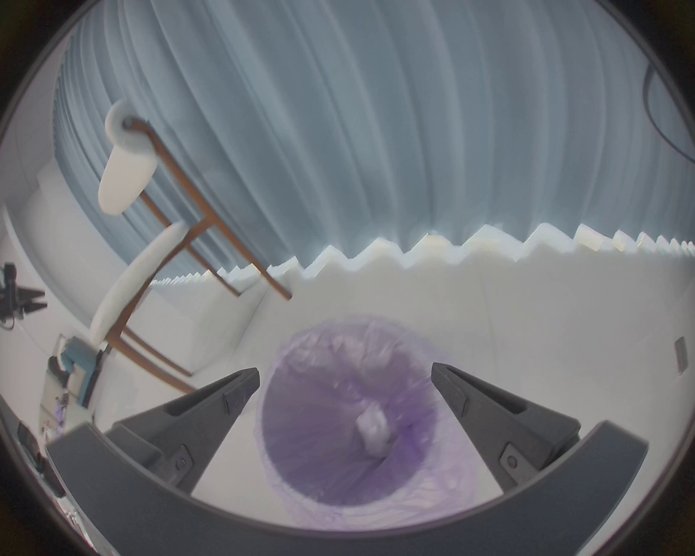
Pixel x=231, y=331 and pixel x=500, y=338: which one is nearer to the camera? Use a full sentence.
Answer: From the camera's viewpoint, the closer of pixel x=231, y=331 and pixel x=500, y=338 is pixel x=500, y=338.
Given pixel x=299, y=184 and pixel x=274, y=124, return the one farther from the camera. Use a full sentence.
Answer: Ranking pixel x=299, y=184 and pixel x=274, y=124 by depth, the farther comes out as pixel x=299, y=184.
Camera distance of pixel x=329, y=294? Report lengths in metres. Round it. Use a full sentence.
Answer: Pixel x=329, y=294 sits 0.64 m from the camera.
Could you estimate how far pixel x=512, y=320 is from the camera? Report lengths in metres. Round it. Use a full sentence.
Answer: Looking through the camera, pixel x=512, y=320 is about 0.35 m away.
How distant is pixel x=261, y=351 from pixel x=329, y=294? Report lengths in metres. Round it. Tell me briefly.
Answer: Straight-line distance, pixel x=329, y=294 to pixel x=261, y=351: 0.30 m.
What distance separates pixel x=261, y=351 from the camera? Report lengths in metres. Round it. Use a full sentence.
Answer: The z-distance from the camera to pixel x=261, y=351 is 0.57 m.
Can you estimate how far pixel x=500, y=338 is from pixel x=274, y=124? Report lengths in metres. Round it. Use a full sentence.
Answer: A straight line from pixel x=274, y=124 to pixel x=500, y=338 would be 0.80 m long.
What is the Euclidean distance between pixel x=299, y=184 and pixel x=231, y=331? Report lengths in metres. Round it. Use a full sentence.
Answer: The straight-line distance between pixel x=299, y=184 and pixel x=231, y=331 is 0.63 m.
